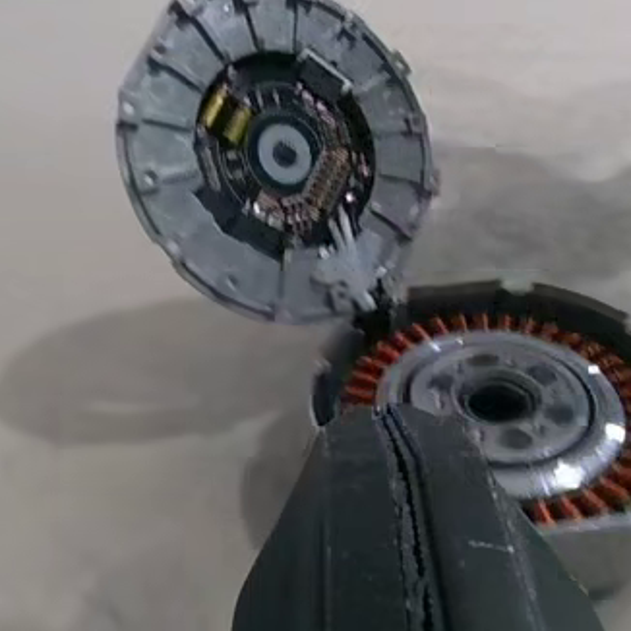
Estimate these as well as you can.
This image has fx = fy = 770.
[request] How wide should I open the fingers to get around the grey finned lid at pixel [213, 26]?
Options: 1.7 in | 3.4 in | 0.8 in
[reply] 3.4 in
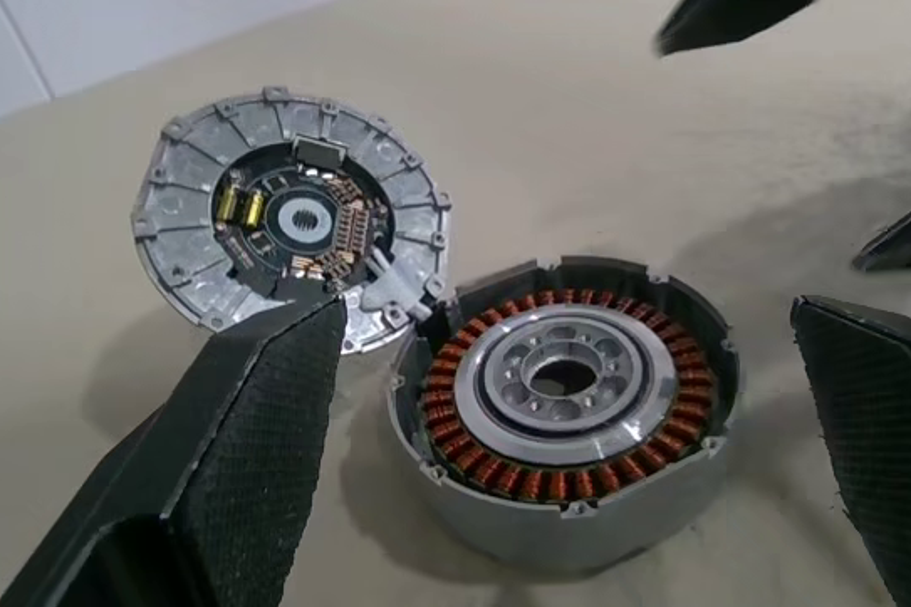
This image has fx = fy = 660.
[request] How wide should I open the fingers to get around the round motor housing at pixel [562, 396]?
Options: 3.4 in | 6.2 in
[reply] 3.4 in
